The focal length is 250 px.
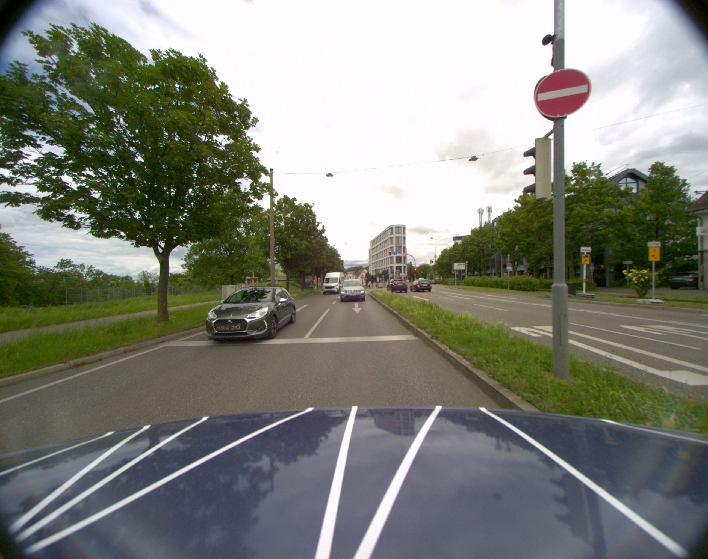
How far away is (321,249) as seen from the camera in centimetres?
2583

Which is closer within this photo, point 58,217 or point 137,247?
point 58,217

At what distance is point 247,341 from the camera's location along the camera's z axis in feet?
20.0

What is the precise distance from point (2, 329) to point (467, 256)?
6943 centimetres

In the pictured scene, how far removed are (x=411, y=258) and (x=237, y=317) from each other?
38.7 metres

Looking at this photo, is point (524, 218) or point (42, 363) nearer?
point (42, 363)

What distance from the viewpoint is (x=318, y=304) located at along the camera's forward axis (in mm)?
17495

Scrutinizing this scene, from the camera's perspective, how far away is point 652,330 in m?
7.38

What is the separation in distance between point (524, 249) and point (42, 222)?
1774 inches

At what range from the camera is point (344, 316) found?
11.4 metres

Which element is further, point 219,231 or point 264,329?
point 219,231

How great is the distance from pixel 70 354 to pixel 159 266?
4026 millimetres

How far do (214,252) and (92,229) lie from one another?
25.2 metres

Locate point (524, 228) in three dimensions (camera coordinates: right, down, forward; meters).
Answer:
(24.57, -7.82, 36.12)

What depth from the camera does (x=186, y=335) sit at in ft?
25.4

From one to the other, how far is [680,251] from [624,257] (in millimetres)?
3906

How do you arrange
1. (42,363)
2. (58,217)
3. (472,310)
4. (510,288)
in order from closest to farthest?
(42,363), (58,217), (472,310), (510,288)

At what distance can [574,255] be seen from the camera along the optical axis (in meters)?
27.9

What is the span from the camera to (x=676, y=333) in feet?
22.5

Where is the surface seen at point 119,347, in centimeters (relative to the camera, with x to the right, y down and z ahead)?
(-570, 157, 601)

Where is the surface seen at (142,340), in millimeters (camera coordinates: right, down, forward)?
(-5768, 1562, 6722)

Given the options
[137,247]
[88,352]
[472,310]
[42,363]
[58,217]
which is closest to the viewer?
[42,363]

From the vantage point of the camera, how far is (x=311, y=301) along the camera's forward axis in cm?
2025
